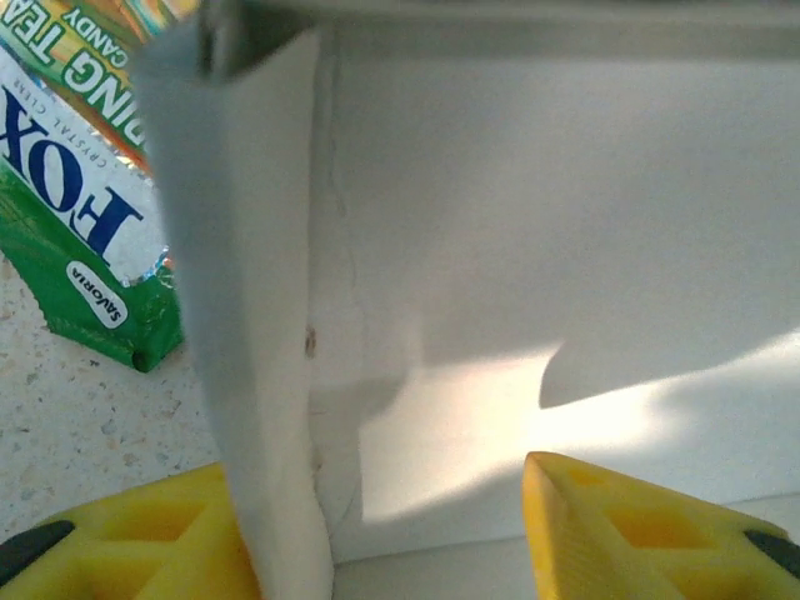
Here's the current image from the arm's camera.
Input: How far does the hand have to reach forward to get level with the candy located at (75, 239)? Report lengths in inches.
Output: approximately 2.7 in
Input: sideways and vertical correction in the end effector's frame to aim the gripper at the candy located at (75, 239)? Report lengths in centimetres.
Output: left: 10.0 cm; up: 2.3 cm
